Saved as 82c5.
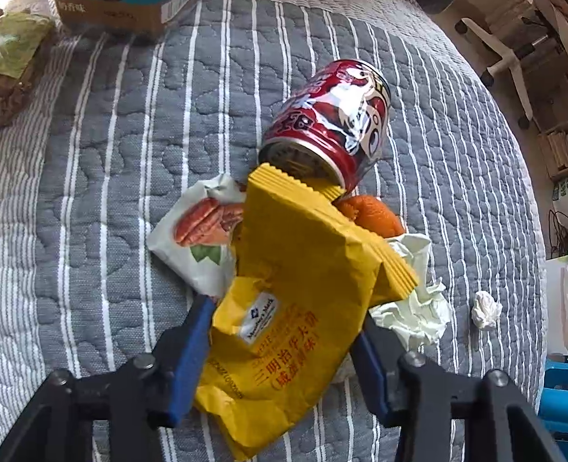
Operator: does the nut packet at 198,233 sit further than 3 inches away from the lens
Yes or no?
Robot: Yes.
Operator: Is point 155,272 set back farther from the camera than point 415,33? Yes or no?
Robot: No.
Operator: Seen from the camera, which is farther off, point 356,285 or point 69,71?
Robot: point 69,71
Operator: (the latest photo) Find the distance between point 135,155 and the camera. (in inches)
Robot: 5.6
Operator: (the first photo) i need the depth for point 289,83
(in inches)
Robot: 7.2
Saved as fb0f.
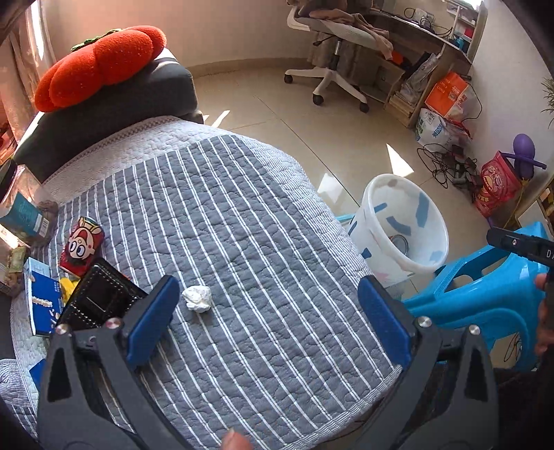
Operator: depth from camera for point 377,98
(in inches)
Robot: 50.0
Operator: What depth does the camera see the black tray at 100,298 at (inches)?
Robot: 5.9
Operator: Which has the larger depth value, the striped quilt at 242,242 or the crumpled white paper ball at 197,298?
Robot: striped quilt
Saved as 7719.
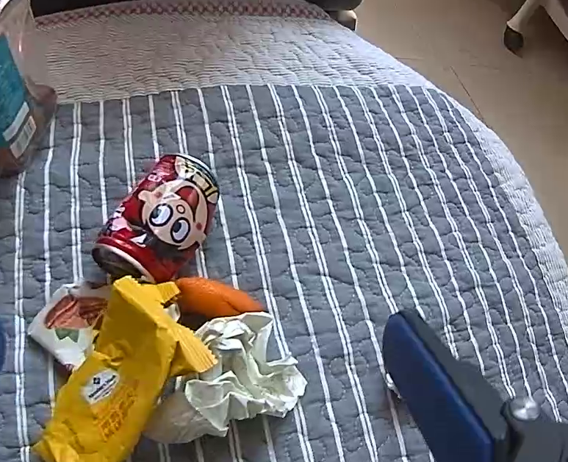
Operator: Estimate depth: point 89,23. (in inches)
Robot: 15.4
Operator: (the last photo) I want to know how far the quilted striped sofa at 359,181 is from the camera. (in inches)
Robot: 14.6
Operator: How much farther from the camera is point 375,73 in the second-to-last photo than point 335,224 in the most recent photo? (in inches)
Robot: 39.2
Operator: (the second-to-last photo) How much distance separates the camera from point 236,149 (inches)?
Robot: 14.5
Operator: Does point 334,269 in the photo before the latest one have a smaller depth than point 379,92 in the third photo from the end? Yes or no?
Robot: No.
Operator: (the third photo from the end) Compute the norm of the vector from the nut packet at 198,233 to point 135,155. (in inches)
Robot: 2.2
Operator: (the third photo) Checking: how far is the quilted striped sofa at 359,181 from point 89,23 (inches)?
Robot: 12.1
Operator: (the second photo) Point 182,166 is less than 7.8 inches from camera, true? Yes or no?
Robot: No.
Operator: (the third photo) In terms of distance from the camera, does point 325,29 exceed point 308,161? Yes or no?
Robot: Yes.
